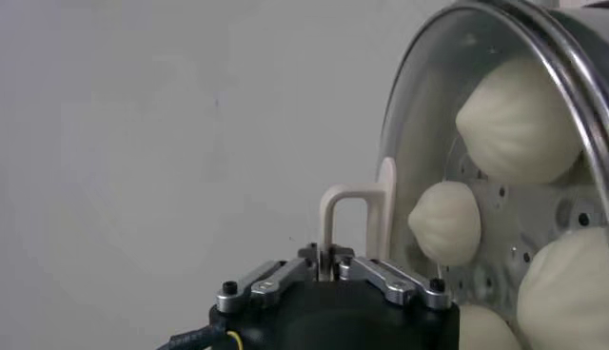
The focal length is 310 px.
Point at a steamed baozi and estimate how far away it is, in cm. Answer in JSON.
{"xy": [519, 118], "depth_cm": 16.4}
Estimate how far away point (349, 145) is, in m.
0.54
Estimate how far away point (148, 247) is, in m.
0.57
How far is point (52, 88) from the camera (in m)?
0.53
